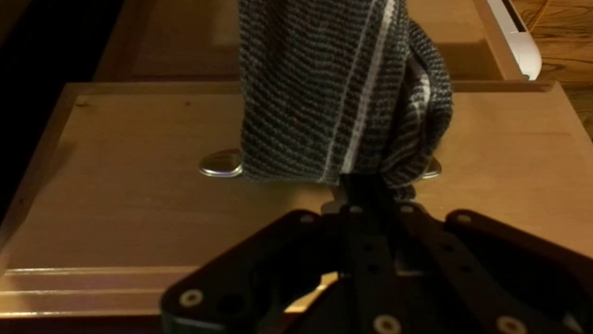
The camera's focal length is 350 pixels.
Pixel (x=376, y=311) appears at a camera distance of 7 centimetres.
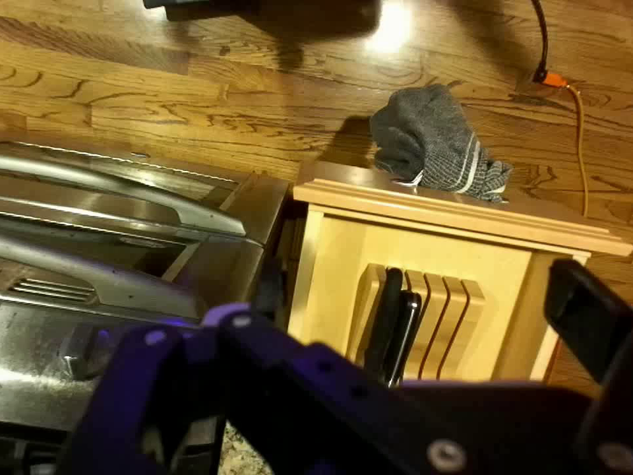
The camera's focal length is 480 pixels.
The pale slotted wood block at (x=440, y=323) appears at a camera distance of 56 centimetres.
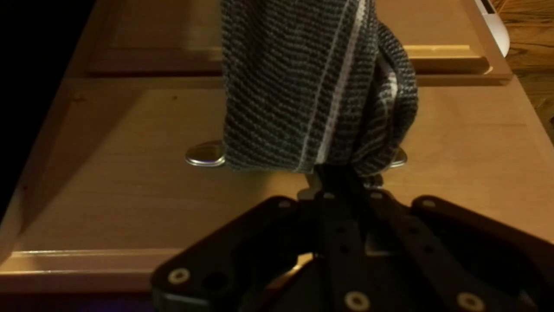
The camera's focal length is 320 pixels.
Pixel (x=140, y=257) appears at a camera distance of 17 centimetres.
